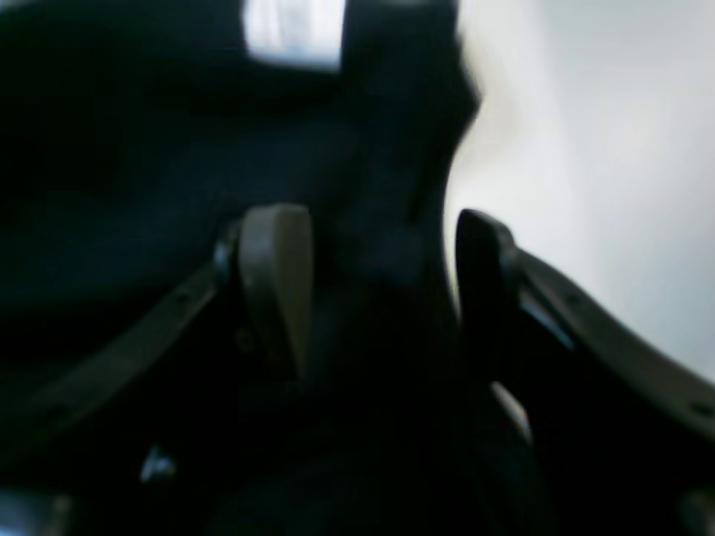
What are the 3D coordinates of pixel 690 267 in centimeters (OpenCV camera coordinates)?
(13.8, 0.0, 16.0)

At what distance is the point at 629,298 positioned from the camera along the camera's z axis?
15.6 cm

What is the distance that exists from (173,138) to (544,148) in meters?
0.148

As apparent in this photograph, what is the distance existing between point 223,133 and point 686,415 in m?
0.152

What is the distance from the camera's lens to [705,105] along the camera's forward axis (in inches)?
7.11

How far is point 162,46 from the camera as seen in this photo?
15.2 cm

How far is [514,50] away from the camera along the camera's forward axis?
18.3cm

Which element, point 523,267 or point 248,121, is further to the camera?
point 248,121

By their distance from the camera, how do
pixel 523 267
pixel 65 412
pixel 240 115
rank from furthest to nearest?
pixel 240 115, pixel 523 267, pixel 65 412

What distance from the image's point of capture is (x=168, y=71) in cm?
15.2

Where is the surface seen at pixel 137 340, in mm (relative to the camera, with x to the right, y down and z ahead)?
(-37, 12, 71)

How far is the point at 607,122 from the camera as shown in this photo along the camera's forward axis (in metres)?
0.176

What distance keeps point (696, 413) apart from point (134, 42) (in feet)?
0.624

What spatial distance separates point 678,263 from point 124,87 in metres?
0.225

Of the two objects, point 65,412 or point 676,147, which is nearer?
point 65,412

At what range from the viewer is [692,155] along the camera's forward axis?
0.569ft

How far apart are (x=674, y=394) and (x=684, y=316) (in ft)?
0.439

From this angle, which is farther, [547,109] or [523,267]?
[547,109]

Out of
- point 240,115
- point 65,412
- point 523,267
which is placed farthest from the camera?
point 240,115

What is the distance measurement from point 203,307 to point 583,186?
0.159 m

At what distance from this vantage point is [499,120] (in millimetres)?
174

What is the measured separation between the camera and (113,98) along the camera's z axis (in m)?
0.151

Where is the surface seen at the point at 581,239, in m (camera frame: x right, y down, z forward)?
(0.092, -0.012, 0.161)
